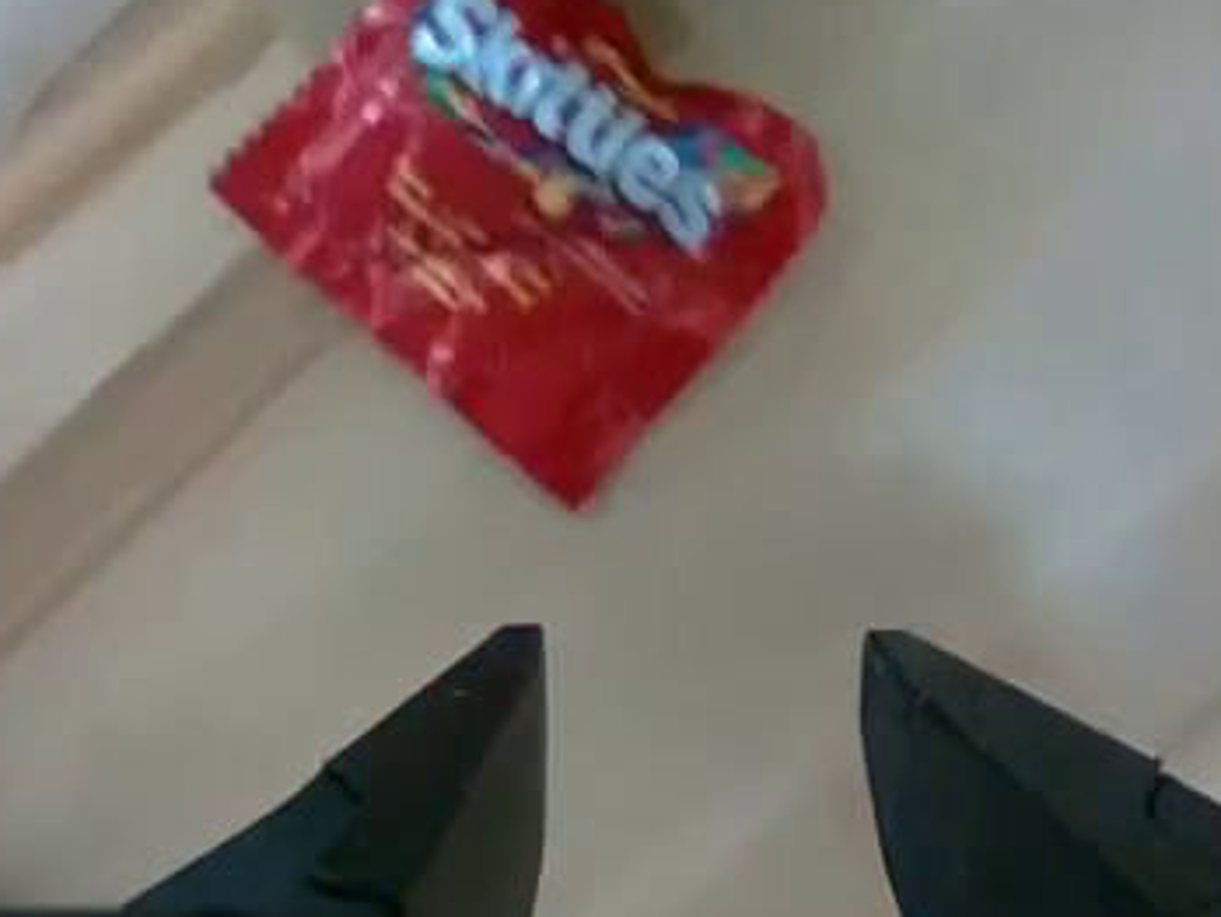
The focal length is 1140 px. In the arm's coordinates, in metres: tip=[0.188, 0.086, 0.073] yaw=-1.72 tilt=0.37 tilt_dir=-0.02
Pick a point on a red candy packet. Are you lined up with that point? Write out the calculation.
Red candy packet: at (551, 208)
Where the gripper would land: (692, 602)
Error right in the image ≈ -0.022 m
Error up in the image ≈ 0.064 m
Image right, in the arm's axes = (cos(yaw), sin(yaw)) = (cos(-1.72), sin(-1.72)) = (-0.149, -0.989)
Image up, in the arm's axes = (-sin(yaw), cos(yaw)) = (0.989, -0.149)
Move = error right * image right + error up * image up = -0.022 * (-0.149, -0.989) + 0.064 * (0.989, -0.149) = (0.067, 0.012) m
New position = tip + move = (0.188, 0.086) + (0.067, 0.012) = (0.255, 0.098) m
Length of the move = sqrt(0.067^2 + 0.012^2) = 0.068 m
Lined up (within 0.02 m)? 0.068 >= 0.02, so no
